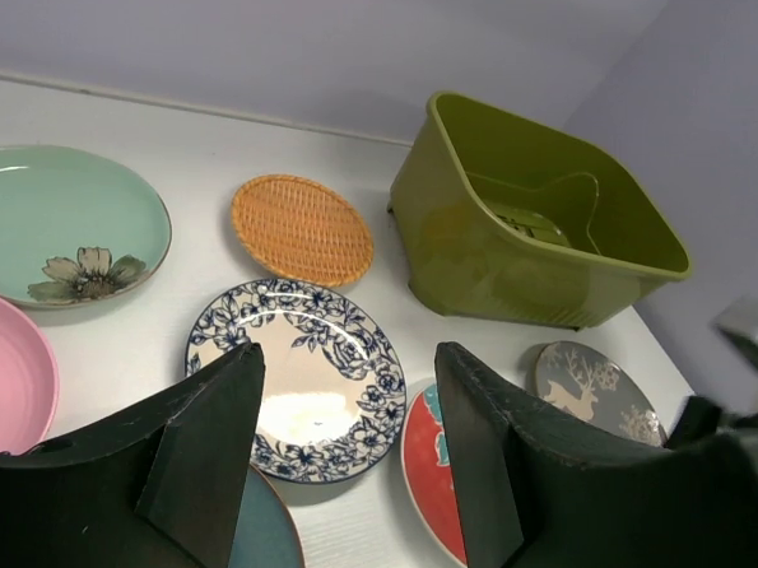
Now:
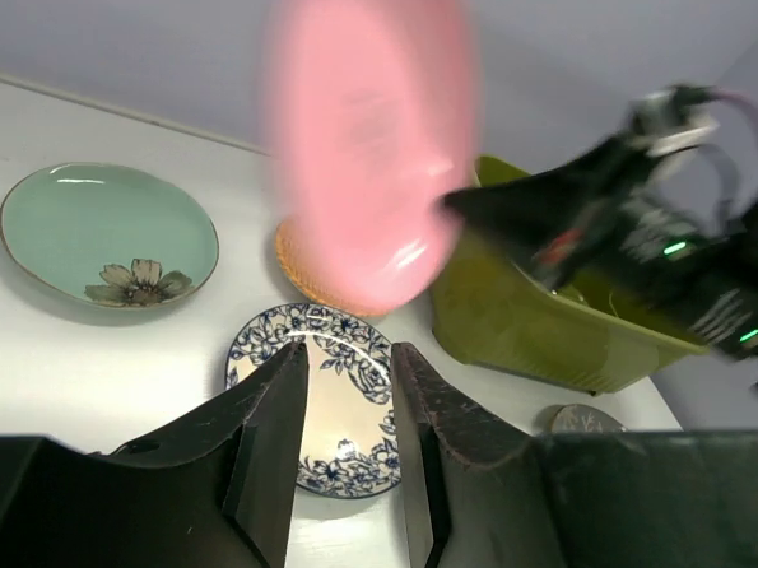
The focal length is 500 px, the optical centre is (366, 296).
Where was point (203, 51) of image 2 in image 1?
[123, 4]
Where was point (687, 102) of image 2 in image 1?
moved
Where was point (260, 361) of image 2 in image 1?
[226, 343]
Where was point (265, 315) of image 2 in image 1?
[229, 294]
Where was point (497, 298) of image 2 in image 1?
[471, 247]
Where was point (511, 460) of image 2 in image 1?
on the gripper
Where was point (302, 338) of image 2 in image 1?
[271, 317]
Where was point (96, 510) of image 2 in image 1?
on the gripper
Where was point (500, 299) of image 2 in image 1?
[474, 248]
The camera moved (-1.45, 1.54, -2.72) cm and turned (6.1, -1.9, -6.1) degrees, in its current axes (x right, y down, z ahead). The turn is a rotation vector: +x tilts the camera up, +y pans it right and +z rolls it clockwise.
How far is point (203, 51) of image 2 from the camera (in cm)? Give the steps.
Same point in image 1: (123, 4)
Lens distortion: small
Corrected for the turn = (123, 4) rotated by (-6.1, 1.9, 6.1) degrees = (183, 54)
Disparity in x = 183 − 203 = -20 px
Pixels from centre = 183 − 366 = -183 px
Depth = (focal length × move right − pixels from centre × move ahead) ÷ disparity = (500 × (-1.45) − (-183) × (-2.72)) ÷ (-20) = (-725 − 497.76) ÷ (-20) = -1222.76 ÷ (-20) = 61.1 cm
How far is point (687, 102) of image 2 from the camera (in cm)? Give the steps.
Same point in image 1: it moved, so can't triangulate
Estimated depth ≈ 30.8 cm
